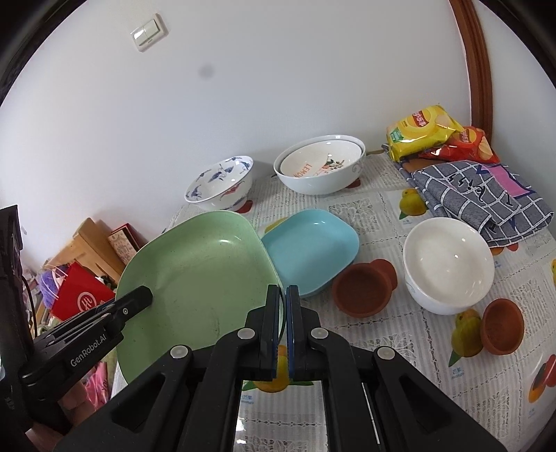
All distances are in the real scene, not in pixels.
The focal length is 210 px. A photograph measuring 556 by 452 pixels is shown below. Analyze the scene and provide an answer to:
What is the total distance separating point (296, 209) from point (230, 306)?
0.966 feet

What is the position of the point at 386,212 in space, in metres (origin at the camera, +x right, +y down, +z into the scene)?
(0.179, -0.042, 0.335)

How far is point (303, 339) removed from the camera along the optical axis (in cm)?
7.5

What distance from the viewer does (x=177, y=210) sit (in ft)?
2.151

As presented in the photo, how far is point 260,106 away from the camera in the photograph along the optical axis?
0.444 m

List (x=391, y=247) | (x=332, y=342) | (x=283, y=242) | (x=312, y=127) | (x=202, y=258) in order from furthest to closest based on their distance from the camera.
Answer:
(x=312, y=127) → (x=283, y=242) → (x=391, y=247) → (x=202, y=258) → (x=332, y=342)

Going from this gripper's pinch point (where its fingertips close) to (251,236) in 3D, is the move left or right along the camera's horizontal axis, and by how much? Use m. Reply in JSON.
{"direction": "left", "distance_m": 0.024}

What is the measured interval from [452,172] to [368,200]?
176 millimetres

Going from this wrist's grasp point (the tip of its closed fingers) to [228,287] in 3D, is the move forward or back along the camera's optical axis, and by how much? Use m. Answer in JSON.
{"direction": "forward", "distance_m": 0.028}

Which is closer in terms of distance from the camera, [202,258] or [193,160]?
[202,258]

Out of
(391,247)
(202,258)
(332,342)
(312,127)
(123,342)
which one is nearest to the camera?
(332,342)

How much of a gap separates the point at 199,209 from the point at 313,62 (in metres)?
0.480

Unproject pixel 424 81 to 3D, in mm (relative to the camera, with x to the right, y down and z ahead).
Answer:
(366, -401, 347)

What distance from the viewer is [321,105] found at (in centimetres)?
43.8

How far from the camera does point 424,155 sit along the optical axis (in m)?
0.378

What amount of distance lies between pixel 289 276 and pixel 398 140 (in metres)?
0.358

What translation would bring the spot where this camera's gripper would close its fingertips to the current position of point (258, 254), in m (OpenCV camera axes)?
(-0.019, -0.024, 0.027)

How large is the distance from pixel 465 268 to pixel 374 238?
0.151 m

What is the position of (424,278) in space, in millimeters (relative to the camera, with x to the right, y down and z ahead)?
(181, 53, 227)

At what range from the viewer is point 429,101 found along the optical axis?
15.08 inches

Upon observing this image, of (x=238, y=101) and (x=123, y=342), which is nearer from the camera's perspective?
(x=123, y=342)

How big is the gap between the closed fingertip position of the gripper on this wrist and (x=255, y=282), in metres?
0.031

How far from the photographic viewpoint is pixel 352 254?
274 mm

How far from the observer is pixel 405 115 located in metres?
0.426

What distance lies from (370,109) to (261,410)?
2.040ft

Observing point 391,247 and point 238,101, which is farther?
point 238,101

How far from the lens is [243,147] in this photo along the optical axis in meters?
0.518
